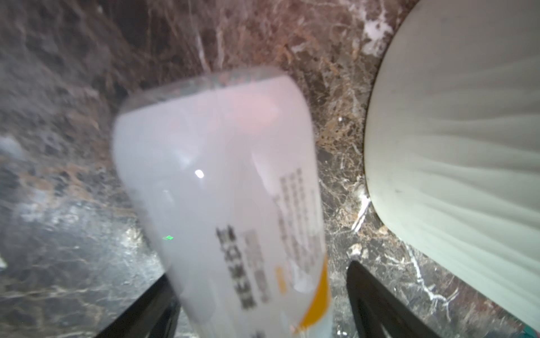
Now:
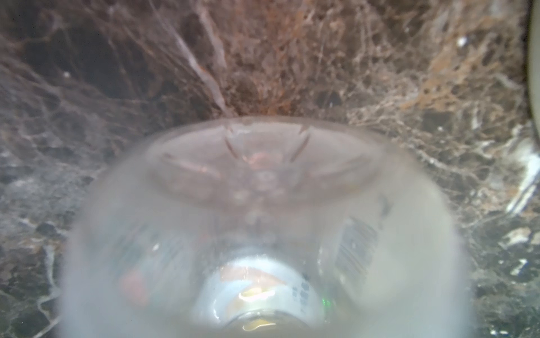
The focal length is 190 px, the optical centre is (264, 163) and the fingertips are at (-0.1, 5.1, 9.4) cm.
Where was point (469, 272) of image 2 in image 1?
[330, 271]
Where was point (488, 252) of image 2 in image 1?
[341, 258]
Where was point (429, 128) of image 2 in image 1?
[321, 159]
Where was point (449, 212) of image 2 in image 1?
[324, 220]
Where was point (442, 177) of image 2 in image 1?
[323, 194]
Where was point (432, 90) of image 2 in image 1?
[325, 138]
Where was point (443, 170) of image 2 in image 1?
[325, 189]
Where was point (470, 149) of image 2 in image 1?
[338, 180]
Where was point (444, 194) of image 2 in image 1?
[323, 205]
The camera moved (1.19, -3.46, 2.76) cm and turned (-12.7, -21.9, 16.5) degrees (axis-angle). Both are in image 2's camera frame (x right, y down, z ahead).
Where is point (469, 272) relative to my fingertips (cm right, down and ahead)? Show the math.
In image 1: (330, 271)
Lens distortion: small
Without the rotation = (330, 271) rotated by (12.7, 21.9, -16.5) degrees = (446, 204)
Shift in y = 204 - 272 = -68 px
Pixels from centre = 204 - 163 = 41 px
Depth = (focal length * move down - pixels from centre * move ahead) / shift = (190 * (-3.46) - 41 * 2.76) / (-68) = (-657.4 - 113.16) / (-68) = -770.56 / (-68) = 11.3 cm
Right of the camera: about 12.2 cm
Down from the camera: about 6.1 cm
From the fingertips = (right, down, depth) - fingertips = (12.2, 6.1, 11.3) - (-0.1, 5.1, 9.4) = (12.3, 1.0, 1.9) cm
Between the fingers? no
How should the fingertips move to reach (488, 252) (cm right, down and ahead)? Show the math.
In image 1: (341, 258)
Lens distortion: small
Without the rotation = (341, 258) rotated by (12.7, 21.9, -16.5) degrees = (461, 188)
Shift in y = 188 - 252 = -64 px
Pixels from centre = 188 - 163 = 25 px
Depth = (focal length * move down - pixels from centre * move ahead) / shift = (190 * (-3.46) - 25 * 2.76) / (-64) = (-657.4 - 69) / (-64) = -726.4 / (-64) = 11.3 cm
Right of the camera: about 13.4 cm
Down from the camera: about 5.0 cm
From the fingertips = (right, down, depth) - fingertips = (13.4, 5.0, 11.3) - (-0.1, 5.1, 9.4) = (13.5, -0.1, 1.9) cm
Between the fingers? no
